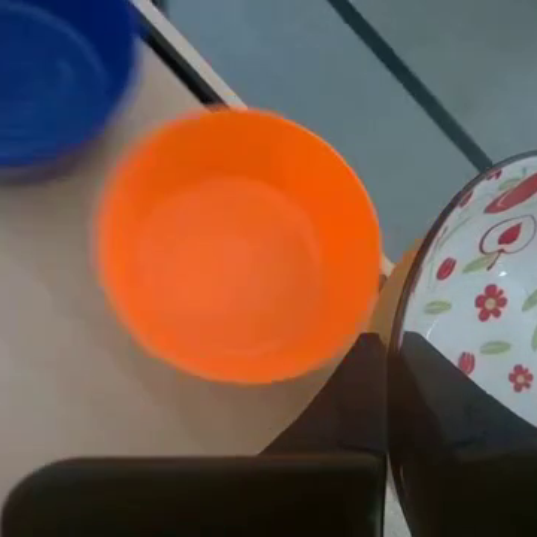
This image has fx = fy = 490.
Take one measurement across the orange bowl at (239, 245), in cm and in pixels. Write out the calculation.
Physical size ≈ 11.7 cm
Edge pixels: (96, 246), (381, 246)
Size in the image = 381 − 96 = 285 px
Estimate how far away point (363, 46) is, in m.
1.522
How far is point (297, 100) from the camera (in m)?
1.394
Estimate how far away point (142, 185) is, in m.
0.207
